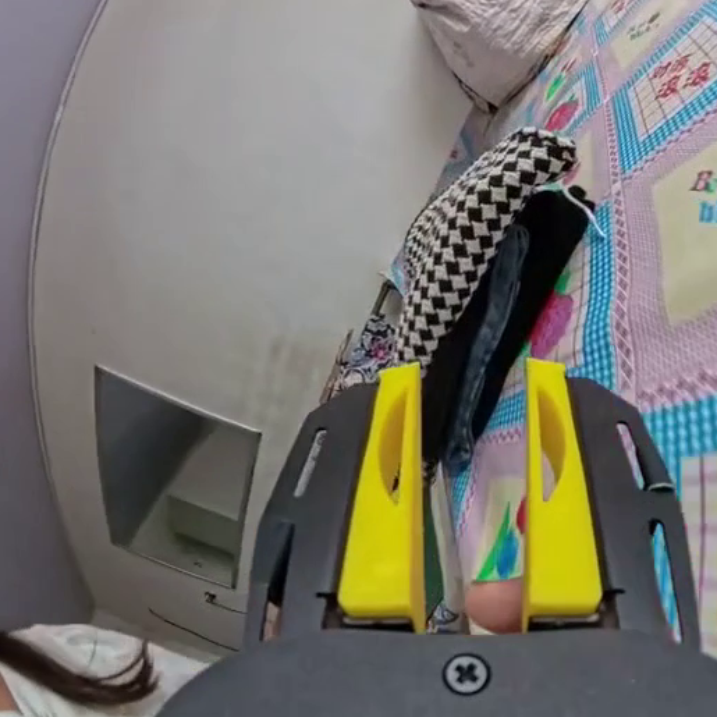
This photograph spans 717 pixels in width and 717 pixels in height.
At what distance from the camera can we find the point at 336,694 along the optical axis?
4.3cm

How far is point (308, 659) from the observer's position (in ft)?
0.16

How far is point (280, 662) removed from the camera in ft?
0.16

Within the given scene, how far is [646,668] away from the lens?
0.03 m

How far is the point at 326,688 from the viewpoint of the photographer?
0.144 ft

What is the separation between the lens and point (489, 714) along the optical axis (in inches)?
1.40

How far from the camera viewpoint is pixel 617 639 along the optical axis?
38 millimetres

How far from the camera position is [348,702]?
0.136 feet
